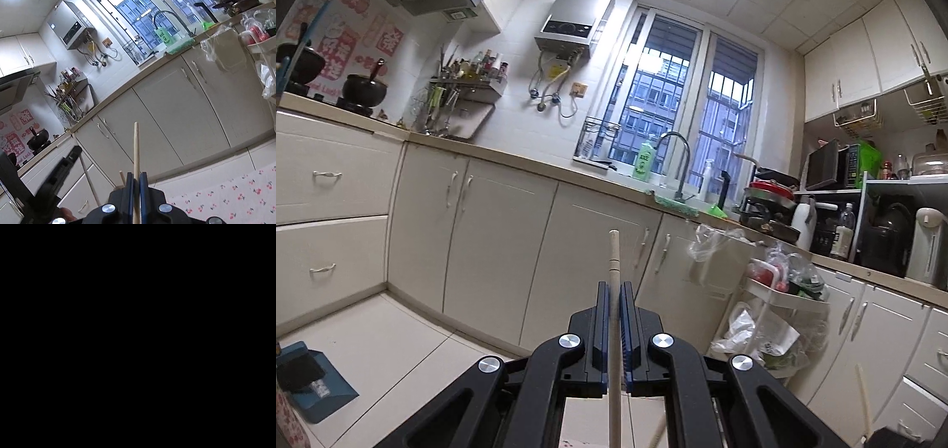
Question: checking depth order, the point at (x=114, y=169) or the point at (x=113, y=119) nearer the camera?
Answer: The point at (x=113, y=119), I think.

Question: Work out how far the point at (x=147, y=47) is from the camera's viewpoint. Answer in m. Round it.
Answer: I'd estimate 1.5 metres.

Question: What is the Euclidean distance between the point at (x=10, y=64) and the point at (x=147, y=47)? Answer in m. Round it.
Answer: My estimate is 1.5 metres.

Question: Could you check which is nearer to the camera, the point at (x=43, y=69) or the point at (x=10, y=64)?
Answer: Should be the point at (x=10, y=64).

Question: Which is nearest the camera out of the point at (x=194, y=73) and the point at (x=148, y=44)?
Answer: That would be the point at (x=194, y=73).

